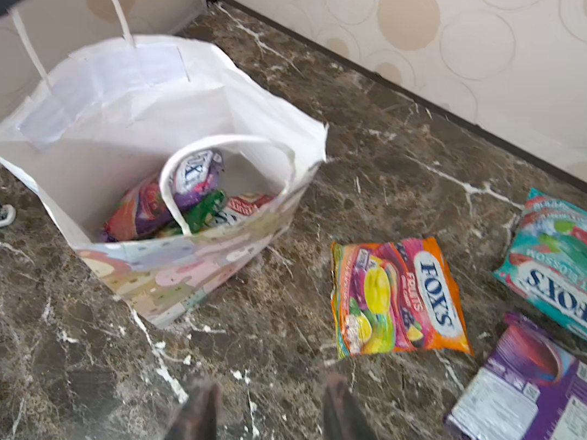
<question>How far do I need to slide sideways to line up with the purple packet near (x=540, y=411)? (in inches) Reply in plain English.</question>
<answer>In the left-right direction, the purple packet near (x=540, y=411) is displaced from the claw by 10.8 in right.</answer>
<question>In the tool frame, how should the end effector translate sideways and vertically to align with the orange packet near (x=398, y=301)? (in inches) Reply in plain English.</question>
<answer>In the end effector's frame, pointing the fingers straight at the orange packet near (x=398, y=301) calls for a shift of 6.0 in right and 8.3 in down.</answer>
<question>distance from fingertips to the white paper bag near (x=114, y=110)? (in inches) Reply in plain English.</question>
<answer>The Euclidean distance from the gripper fingertips to the white paper bag is 11.7 in.</answer>
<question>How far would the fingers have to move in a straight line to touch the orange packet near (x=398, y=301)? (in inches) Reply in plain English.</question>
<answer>The Euclidean distance from the gripper fingertips to the orange packet near (x=398, y=301) is 14.5 in.</answer>
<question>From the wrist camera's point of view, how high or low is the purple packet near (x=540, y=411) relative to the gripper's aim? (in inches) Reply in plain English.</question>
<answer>The up/down offset of the purple packet near (x=540, y=411) from the tool axis, in the tool frame, is 10.4 in down.</answer>
